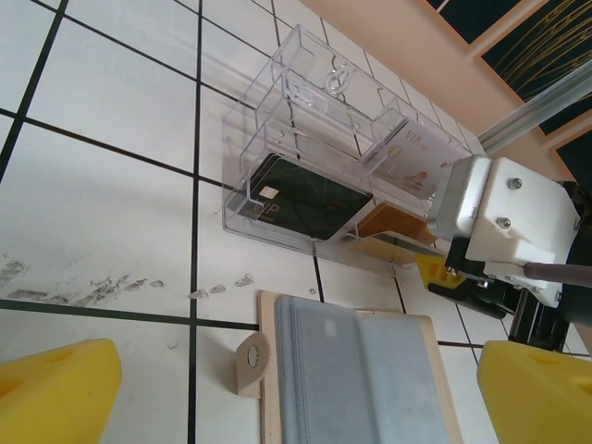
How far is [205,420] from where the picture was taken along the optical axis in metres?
0.18

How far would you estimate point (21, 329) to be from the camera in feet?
0.49

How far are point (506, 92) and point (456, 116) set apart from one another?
110 millimetres

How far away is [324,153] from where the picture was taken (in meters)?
0.36

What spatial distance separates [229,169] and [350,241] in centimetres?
11.6

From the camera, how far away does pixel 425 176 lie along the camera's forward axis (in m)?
0.32

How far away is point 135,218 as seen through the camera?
20.4 centimetres

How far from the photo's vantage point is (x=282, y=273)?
0.836 ft

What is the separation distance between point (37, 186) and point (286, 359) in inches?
6.29

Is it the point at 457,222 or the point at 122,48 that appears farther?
the point at 122,48

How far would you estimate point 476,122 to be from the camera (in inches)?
32.88

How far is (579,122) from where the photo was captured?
762 millimetres

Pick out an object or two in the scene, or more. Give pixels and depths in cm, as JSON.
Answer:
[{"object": "black card", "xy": [302, 198], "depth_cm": 25.3}]

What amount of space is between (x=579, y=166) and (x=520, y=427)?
2.847 feet

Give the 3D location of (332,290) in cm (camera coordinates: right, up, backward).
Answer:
(2.9, -5.1, -27.8)

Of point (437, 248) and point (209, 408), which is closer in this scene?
point (209, 408)

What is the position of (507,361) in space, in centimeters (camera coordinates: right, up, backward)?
(4.8, -3.1, -8.2)

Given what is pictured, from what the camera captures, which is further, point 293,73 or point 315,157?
point 293,73
